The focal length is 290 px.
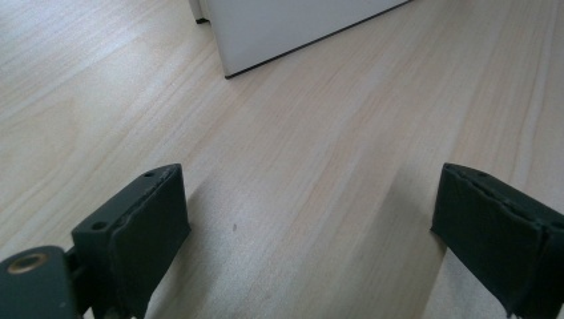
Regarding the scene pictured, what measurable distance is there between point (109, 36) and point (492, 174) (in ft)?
0.61

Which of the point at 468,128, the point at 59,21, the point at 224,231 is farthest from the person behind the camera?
the point at 59,21

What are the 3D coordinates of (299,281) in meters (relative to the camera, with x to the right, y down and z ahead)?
(0.006, 0.039, 0.093)

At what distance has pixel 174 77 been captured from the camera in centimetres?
13.3

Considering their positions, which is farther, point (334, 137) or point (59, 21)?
point (59, 21)

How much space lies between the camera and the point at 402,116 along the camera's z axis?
12.3 centimetres

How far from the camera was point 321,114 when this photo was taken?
0.12 m

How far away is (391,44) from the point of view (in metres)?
0.14

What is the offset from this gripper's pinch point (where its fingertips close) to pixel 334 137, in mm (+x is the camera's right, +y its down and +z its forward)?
(12, -17, 4)

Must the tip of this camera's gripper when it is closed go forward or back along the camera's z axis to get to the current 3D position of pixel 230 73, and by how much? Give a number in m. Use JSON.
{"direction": "forward", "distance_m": 0.019}

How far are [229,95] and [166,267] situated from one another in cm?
7.6

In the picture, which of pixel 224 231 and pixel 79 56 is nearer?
pixel 224 231

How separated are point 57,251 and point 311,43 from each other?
5.10 inches

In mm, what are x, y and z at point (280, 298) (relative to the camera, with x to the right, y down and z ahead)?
(-1, 44, 90)

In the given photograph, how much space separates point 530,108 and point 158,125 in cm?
16.0

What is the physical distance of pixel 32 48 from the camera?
0.14 metres

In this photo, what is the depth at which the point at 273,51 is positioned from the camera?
5.32 inches

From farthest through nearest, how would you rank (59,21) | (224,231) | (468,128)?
1. (59,21)
2. (468,128)
3. (224,231)

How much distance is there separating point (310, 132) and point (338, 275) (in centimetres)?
5.6

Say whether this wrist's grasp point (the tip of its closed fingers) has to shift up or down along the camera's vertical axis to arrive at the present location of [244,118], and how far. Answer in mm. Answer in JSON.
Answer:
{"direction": "up", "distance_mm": 25}

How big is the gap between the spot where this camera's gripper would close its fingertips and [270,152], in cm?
1.8

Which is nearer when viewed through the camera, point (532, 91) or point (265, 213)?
point (265, 213)

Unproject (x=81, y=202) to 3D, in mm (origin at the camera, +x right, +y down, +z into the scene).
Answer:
(-73, 16, 105)

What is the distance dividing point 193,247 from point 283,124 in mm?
59

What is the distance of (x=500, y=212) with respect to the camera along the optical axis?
6.3cm

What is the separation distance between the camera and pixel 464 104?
126 millimetres

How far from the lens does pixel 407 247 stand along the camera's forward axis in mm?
98
